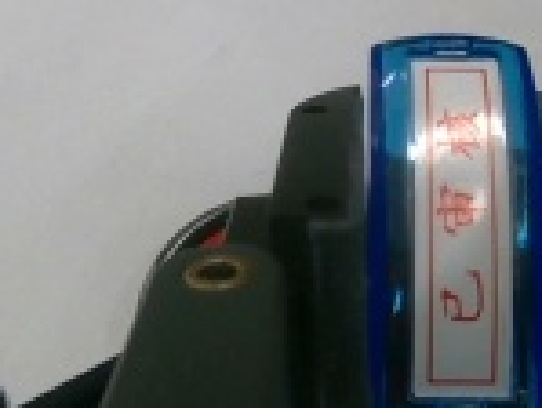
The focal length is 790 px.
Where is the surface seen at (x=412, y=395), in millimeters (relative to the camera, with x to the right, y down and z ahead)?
(16, 22, 88)

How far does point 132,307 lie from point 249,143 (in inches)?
2.31

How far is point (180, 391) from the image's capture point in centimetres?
6.4

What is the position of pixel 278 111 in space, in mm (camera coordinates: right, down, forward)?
(3, -28, 241)

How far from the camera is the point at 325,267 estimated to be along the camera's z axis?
8.2 centimetres

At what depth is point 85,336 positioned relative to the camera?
20.6cm

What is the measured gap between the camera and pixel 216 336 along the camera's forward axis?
0.231ft

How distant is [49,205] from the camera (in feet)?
0.74

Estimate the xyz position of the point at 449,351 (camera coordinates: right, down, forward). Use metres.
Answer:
(0.020, 0.017, 0.086)

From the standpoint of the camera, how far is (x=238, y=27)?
0.26m

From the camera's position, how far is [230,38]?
10.01 inches

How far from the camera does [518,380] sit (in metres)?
0.09

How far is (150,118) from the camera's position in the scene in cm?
23.9
